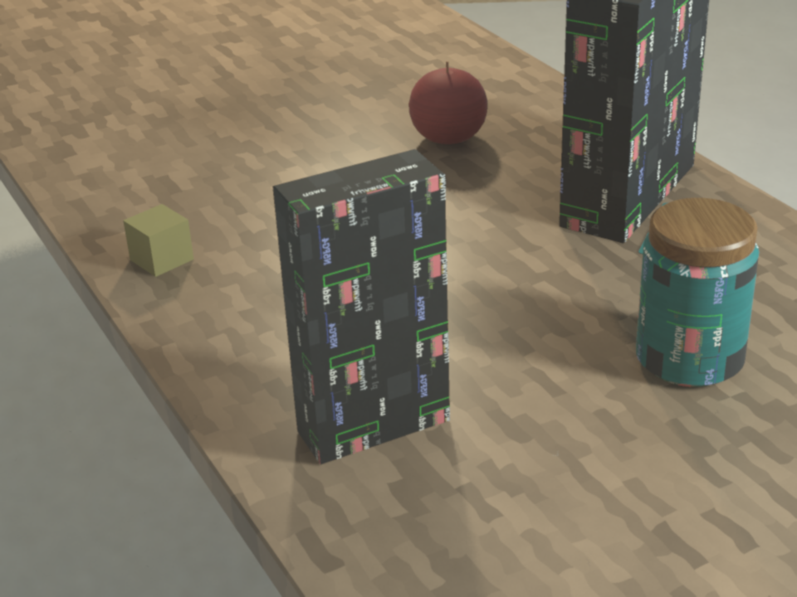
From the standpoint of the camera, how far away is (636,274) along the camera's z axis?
102.4 cm

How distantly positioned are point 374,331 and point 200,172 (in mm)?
430

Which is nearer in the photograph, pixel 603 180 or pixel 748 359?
pixel 748 359

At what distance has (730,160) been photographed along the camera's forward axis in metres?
2.55

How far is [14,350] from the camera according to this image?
2.11 m

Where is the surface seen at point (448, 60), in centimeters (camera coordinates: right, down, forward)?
(5.2, -24.6, 138.0)

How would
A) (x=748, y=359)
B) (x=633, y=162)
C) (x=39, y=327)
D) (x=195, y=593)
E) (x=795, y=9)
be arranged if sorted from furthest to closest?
(x=795, y=9) > (x=39, y=327) > (x=195, y=593) > (x=633, y=162) > (x=748, y=359)

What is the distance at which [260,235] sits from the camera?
109.4 cm

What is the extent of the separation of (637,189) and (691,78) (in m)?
0.12

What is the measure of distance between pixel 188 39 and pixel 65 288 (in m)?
0.91

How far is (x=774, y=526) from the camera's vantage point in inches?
31.00

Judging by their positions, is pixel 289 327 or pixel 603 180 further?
pixel 603 180

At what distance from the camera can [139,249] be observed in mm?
1049

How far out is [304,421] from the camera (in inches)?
33.67

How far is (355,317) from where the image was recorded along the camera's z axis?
2.634 feet

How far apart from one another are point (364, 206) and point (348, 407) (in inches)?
5.52

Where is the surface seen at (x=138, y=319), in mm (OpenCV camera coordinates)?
(-194, 16, 997)
